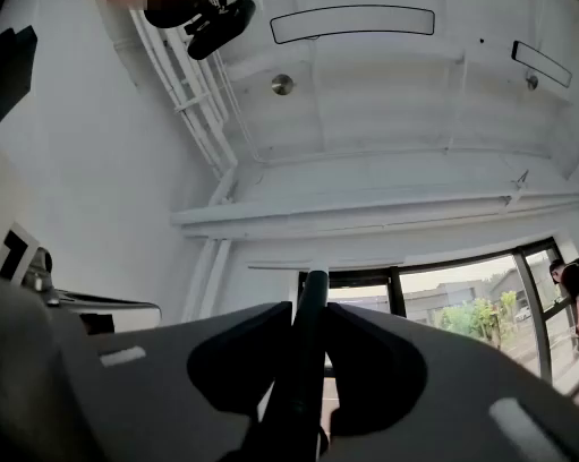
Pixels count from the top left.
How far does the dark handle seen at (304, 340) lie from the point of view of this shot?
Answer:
The depth is 88 mm.
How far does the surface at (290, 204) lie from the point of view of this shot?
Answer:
The depth is 1202 mm.
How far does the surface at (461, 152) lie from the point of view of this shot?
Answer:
The depth is 1354 mm.
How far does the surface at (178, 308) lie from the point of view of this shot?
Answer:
The depth is 1518 mm.
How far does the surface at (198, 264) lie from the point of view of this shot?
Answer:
The depth is 1572 mm.
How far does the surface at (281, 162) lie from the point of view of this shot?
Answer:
The depth is 2118 mm.
